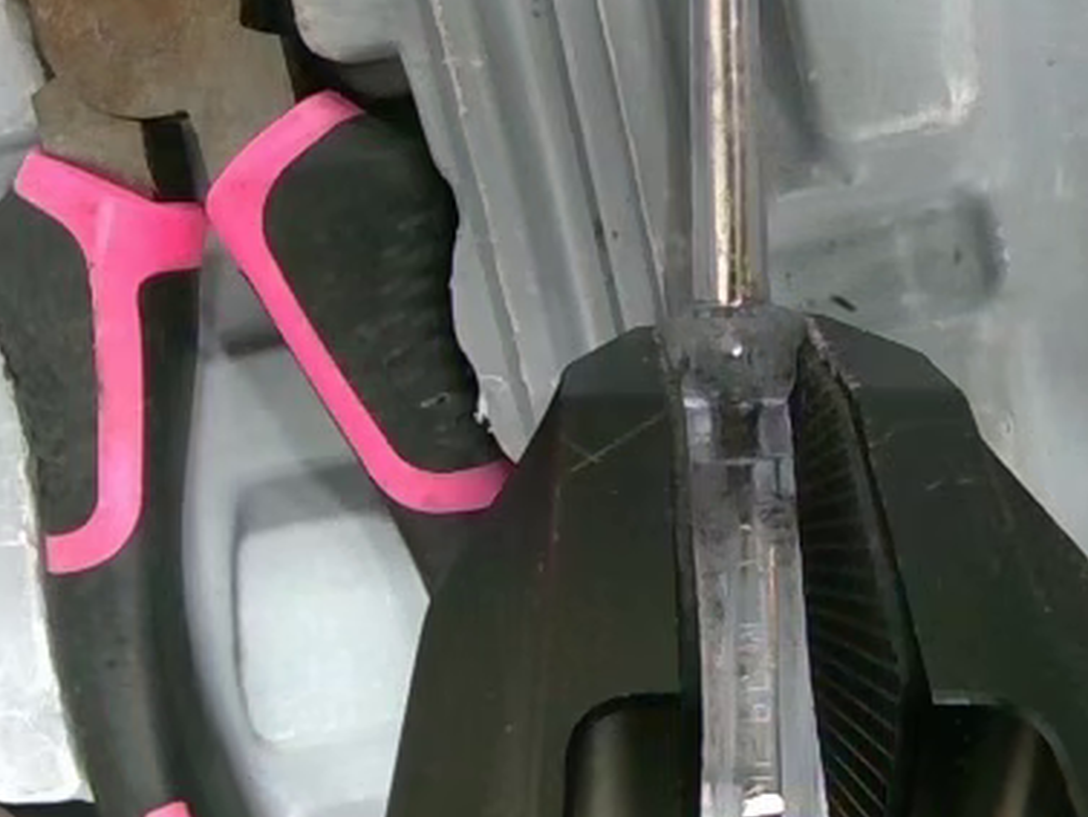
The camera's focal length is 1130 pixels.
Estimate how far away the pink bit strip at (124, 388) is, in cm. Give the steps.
True size ≈ 3.5 cm
Edge pixels: (108, 183), (135, 522)
Size in the image = √((135 − 108)² + (522 − 183)²) = 340 px
Depth = focal length × true size ÷ size in the image = 1130 × 3.5 ÷ 340 = 11.6 cm
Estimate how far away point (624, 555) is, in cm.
6.7
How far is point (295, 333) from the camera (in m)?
0.109
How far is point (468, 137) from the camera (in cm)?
11.0
